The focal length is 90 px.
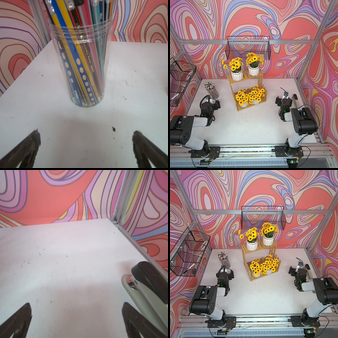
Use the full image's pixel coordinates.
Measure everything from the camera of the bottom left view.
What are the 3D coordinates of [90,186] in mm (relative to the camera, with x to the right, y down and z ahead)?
(23, -244, 367)

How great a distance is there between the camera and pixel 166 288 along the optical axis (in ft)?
0.48

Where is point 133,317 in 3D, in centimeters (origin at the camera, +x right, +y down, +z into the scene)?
(4.0, 4.8, 7.9)

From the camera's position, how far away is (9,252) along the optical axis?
0.25 m

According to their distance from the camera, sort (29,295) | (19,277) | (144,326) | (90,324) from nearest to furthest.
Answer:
(144,326) < (90,324) < (29,295) < (19,277)

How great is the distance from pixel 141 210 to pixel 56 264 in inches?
13.50

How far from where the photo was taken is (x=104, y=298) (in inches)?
7.34

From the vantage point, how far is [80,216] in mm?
421

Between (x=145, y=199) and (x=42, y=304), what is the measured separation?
0.41 metres

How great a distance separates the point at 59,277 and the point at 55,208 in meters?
0.28

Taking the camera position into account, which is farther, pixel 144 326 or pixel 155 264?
pixel 155 264

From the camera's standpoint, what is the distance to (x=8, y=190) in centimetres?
30.2

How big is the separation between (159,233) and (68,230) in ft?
0.94

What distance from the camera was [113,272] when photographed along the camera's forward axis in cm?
22.9

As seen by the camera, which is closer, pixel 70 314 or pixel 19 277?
pixel 70 314

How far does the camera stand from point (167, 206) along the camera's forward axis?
265mm

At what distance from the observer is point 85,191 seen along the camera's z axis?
0.37 meters

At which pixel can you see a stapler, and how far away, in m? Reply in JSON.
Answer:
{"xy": [154, 282], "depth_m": 0.150}
